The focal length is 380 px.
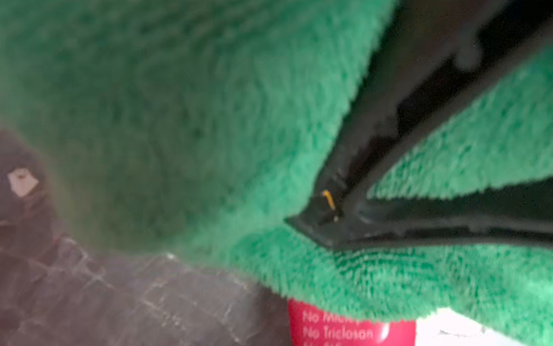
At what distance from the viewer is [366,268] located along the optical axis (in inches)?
2.85

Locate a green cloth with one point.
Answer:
(181,86)

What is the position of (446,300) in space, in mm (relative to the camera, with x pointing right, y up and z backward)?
(34, -24, -69)

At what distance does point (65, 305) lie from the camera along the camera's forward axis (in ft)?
0.384

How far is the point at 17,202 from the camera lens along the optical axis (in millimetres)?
120

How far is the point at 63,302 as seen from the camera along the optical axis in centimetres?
11.7

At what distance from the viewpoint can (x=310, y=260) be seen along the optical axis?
0.241 feet

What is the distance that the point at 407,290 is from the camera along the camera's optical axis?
7.1cm

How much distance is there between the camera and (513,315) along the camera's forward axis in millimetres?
64

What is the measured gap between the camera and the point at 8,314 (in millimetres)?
119

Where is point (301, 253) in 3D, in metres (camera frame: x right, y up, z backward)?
(0.005, -0.014, -0.073)
